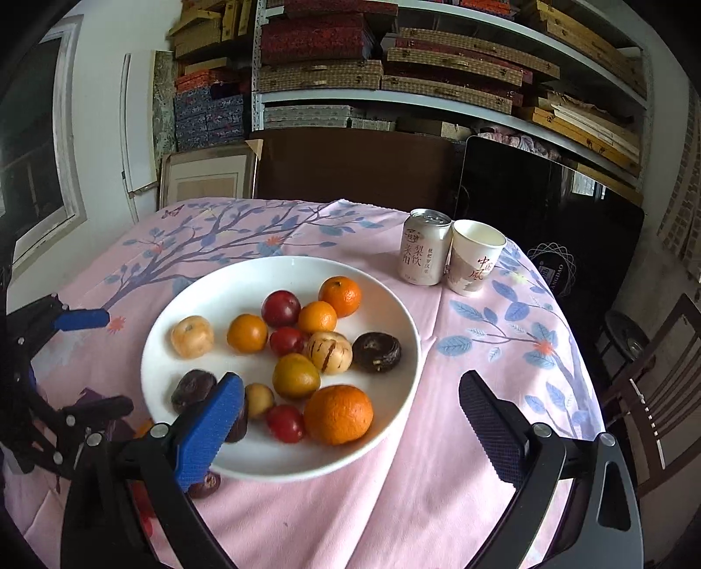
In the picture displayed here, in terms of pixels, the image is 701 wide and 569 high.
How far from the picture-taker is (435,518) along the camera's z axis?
134 mm

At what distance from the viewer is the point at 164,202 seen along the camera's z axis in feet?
3.804

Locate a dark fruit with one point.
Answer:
(205, 483)

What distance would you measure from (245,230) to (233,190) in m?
0.807

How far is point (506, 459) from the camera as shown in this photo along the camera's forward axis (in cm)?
6.4

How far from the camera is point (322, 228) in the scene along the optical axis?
464 millimetres

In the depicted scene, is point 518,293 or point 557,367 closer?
point 557,367

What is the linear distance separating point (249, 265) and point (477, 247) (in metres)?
0.270

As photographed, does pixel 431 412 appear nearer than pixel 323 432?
No

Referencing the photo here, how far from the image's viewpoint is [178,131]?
109.4 cm

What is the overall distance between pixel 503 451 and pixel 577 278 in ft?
4.165

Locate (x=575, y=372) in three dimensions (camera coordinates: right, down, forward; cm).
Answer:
(24.7, 8.2, 21.5)

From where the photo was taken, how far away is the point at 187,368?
8.52 inches

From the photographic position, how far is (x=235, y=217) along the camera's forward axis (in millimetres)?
497

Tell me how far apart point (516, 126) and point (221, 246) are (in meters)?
1.132

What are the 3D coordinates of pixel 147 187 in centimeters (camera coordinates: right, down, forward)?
(-114.3, -62.0, 108.9)

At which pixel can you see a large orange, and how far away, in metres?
(338,413), 0.158 metres

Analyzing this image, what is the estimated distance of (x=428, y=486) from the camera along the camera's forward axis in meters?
0.154

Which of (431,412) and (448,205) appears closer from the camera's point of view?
(431,412)
